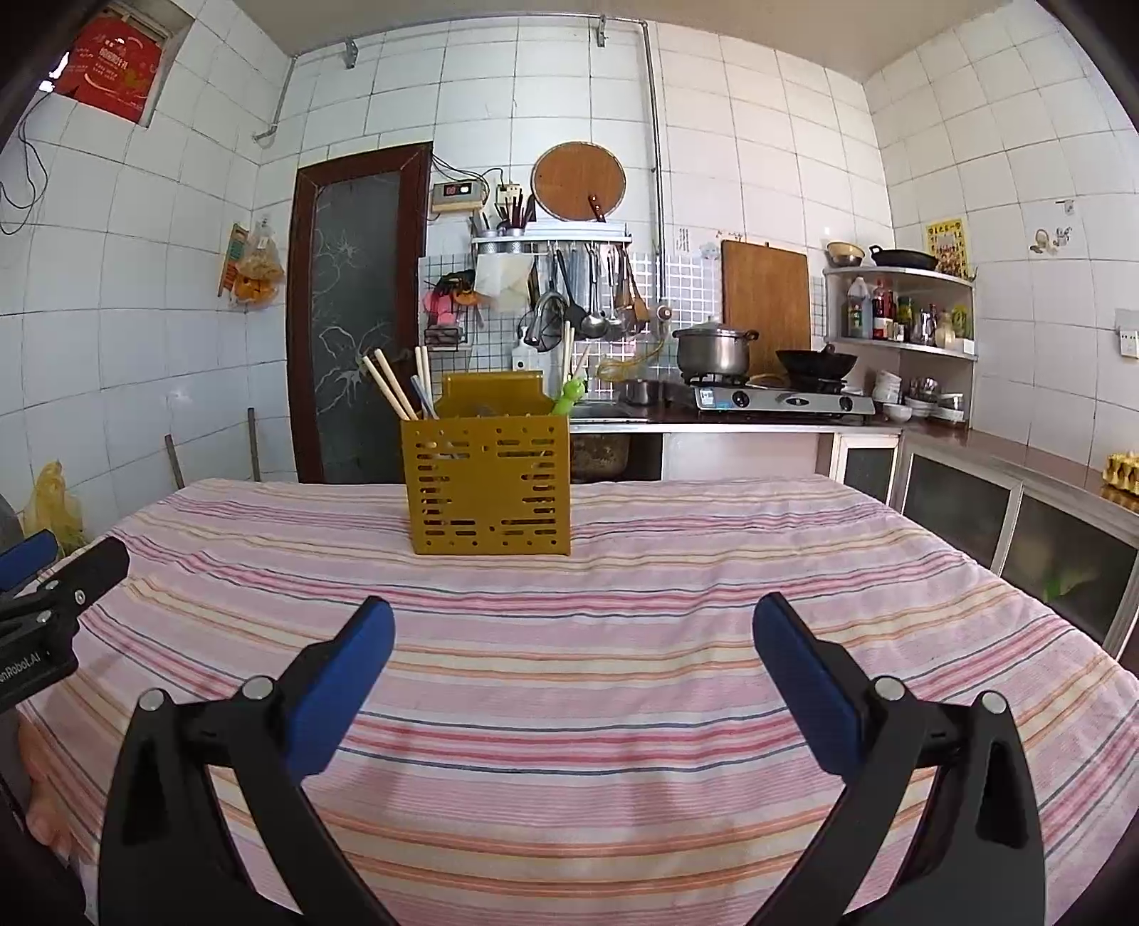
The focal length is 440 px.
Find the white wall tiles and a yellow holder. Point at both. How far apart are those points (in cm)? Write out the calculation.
White wall tiles: at (783, 142), depth: about 147.8 cm
Yellow holder: at (485, 485), depth: about 39.1 cm
Gap across the image: about 190.3 cm
Depth gap = 147.8 - 39.1 = 108.7 cm
Distance = sqrt(gap across the image^2 + depth gap^2) = sqrt(190.3^2 + 108.7^2) = 219.2 cm
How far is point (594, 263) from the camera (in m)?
1.542
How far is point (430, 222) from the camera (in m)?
1.494
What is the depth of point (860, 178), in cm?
152.9
